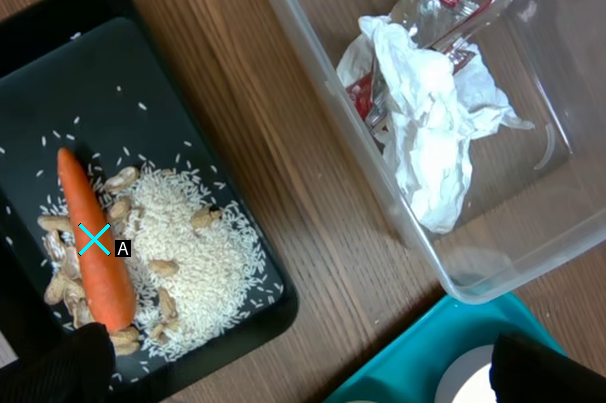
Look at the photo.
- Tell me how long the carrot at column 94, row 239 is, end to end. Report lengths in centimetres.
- 13.6 cm
